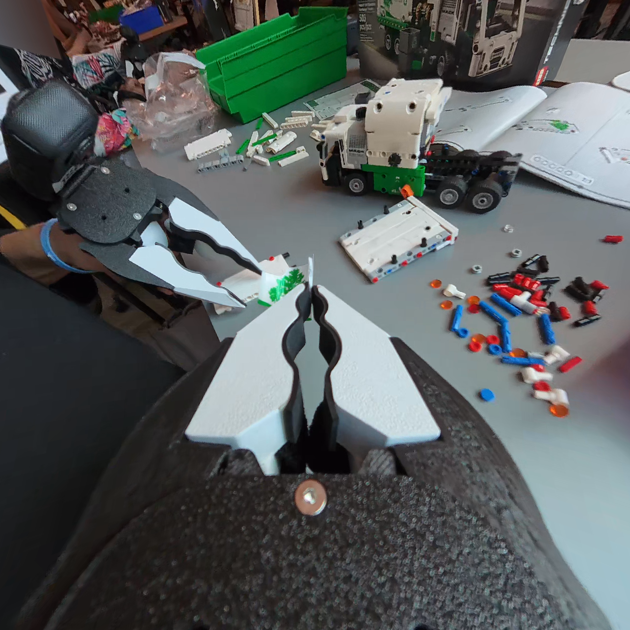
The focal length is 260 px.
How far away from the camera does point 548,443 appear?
160mm

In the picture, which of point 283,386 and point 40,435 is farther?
point 40,435

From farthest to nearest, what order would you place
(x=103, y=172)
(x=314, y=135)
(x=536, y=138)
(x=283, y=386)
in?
1. (x=314, y=135)
2. (x=536, y=138)
3. (x=103, y=172)
4. (x=283, y=386)

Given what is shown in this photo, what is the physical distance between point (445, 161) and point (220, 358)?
329 millimetres

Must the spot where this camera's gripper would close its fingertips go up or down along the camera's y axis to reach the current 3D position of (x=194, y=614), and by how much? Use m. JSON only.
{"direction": "down", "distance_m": 0.058}

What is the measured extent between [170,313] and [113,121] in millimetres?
729

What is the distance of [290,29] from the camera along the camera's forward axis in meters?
0.641

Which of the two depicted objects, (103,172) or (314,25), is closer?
(103,172)

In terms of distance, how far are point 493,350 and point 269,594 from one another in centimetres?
20.9

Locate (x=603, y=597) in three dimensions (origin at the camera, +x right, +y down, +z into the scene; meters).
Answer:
(0.135, 0.132, 0.124)

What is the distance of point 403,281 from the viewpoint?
0.826 feet

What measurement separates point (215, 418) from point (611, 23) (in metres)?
1.736

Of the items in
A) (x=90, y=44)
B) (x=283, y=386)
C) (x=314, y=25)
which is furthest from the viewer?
(x=90, y=44)

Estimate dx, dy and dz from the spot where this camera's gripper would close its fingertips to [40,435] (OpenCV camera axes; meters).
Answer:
(-0.181, 0.095, 0.023)

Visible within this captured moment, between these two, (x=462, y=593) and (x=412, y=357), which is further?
(x=412, y=357)

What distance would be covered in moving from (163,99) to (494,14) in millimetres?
602

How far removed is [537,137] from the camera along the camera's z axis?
298 millimetres

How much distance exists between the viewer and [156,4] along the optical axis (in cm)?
195.6

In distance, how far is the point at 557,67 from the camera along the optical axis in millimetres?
386

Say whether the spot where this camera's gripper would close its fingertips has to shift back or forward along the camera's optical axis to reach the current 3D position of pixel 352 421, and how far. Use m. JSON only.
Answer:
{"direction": "back", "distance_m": 0.085}

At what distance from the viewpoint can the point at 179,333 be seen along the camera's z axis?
47.0 centimetres

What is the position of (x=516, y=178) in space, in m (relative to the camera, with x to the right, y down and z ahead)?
(0.227, -0.153, 0.297)

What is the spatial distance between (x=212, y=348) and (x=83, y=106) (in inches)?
13.92

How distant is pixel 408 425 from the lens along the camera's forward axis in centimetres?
6.6

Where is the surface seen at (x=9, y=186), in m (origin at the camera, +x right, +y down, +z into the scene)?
(-0.581, -0.244, 0.503)

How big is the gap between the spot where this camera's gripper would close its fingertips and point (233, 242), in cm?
14.2

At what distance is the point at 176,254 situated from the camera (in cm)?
34.4
